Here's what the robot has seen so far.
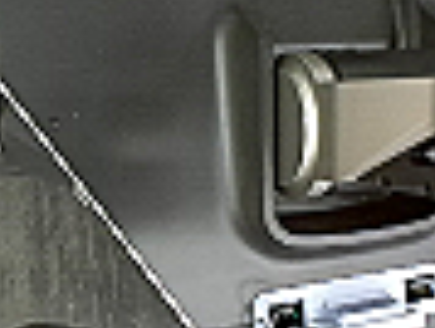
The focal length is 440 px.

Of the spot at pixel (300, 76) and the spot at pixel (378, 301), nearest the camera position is the spot at pixel (300, 76).
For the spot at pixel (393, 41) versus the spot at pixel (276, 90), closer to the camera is the spot at pixel (276, 90).
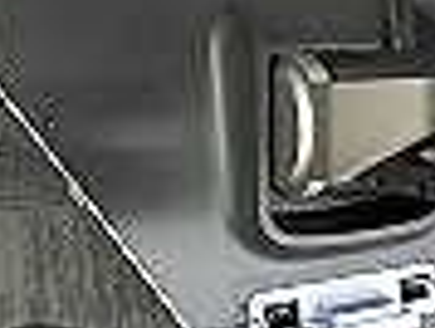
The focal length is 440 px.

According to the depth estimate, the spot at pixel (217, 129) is 40.4 cm from the camera.
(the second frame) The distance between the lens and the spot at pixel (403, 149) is 33.1 cm.
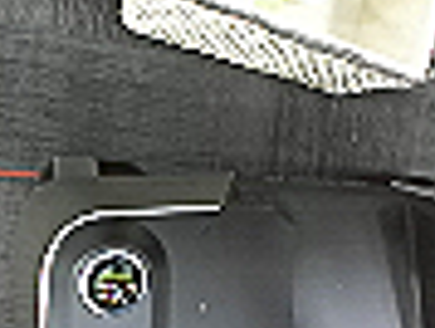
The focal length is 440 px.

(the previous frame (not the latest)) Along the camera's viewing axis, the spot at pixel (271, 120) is 38.8 cm out.
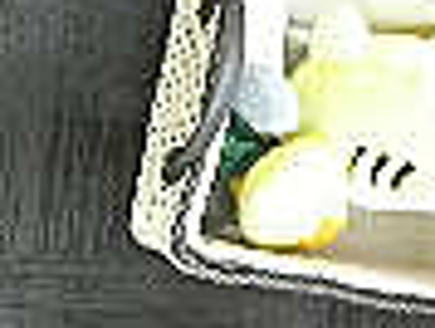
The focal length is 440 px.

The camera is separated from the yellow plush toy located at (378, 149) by 33.0 cm.
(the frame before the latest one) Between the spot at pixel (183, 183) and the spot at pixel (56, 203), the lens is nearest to the spot at pixel (56, 203).
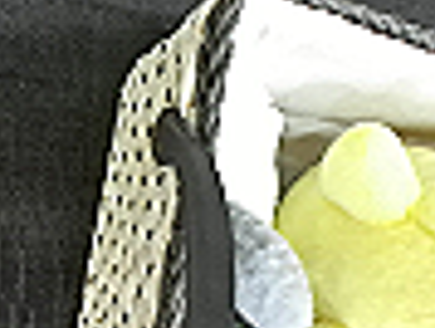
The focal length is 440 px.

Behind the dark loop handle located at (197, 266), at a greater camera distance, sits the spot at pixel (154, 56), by 13.6 cm.
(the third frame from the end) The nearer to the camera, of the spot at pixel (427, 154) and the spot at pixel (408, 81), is the spot at pixel (408, 81).
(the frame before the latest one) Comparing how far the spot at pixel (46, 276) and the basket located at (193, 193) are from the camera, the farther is the spot at pixel (46, 276).
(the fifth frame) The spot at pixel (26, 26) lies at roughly 31.4 cm from the camera.
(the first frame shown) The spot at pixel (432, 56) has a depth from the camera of 39.8 cm.
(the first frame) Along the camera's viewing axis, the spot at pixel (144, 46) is 38.1 cm out.
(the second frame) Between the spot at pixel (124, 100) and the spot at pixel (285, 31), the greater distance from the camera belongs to the spot at pixel (285, 31).
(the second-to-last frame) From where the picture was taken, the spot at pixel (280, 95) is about 34.9 cm away.
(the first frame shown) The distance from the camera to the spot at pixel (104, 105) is 37.0 cm.
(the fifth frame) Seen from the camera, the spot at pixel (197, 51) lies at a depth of 19.5 cm.
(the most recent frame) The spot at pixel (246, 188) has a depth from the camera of 26.3 cm.
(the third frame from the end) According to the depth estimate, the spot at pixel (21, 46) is 55.3 cm from the camera.
